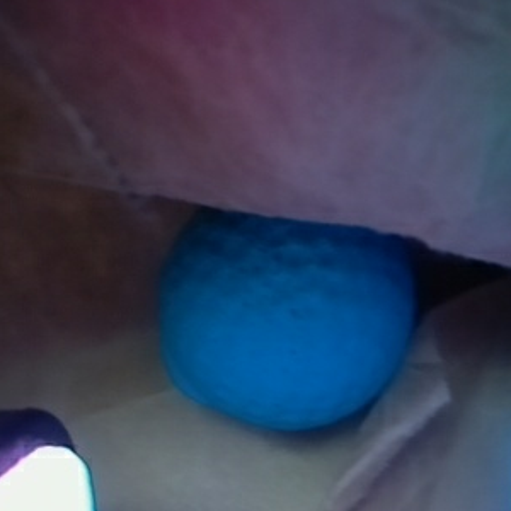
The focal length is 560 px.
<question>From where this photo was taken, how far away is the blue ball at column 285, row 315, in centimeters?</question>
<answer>8.3 cm</answer>
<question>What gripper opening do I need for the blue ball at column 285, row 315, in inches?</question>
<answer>1.6 in</answer>
